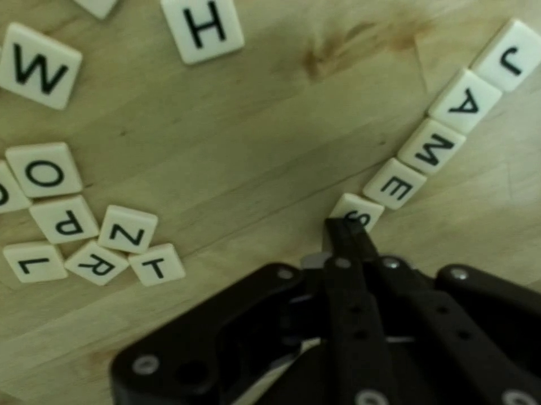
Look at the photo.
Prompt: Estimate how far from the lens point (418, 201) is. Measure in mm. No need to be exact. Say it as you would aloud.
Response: One hundred seventy-three millimetres

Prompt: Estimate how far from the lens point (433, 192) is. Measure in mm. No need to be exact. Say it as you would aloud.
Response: One hundred seventy-one millimetres

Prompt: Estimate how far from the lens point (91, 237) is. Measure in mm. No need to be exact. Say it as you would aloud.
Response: One hundred fifty-eight millimetres

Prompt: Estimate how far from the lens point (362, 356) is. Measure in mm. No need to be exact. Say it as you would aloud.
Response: Seventy-nine millimetres

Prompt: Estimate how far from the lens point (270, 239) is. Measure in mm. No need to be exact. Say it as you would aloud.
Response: One hundred seventy-five millimetres

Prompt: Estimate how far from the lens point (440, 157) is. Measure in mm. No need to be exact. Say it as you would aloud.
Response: One hundred fifty-four millimetres

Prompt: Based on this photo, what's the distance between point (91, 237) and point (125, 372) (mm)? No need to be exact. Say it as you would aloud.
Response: Eighty-eight millimetres

